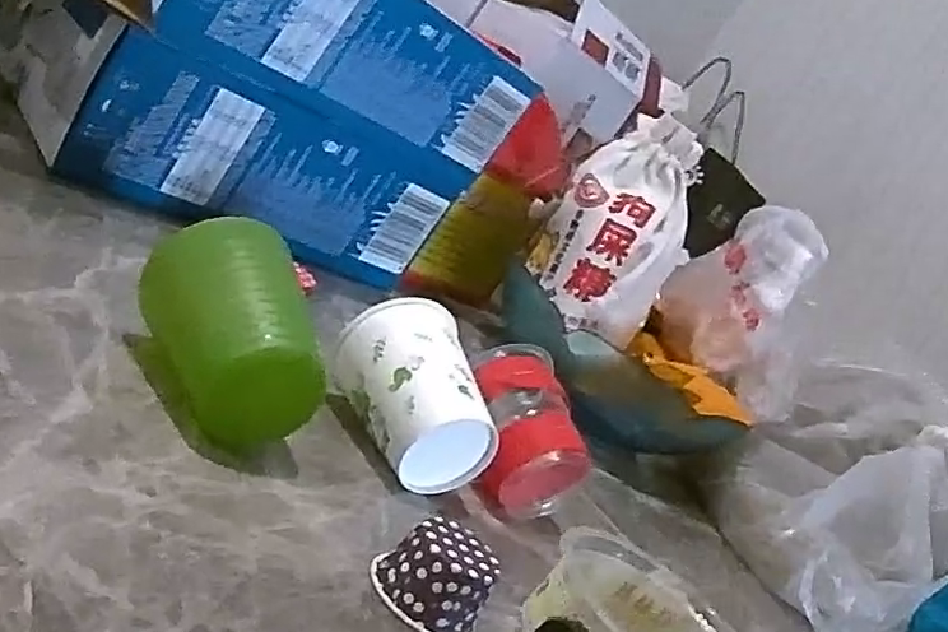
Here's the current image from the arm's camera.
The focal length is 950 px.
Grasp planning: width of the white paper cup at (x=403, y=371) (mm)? 59
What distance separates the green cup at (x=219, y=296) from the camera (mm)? 375
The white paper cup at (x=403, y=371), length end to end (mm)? 98
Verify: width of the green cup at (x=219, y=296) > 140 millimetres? No
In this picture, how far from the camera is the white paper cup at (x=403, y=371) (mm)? 453
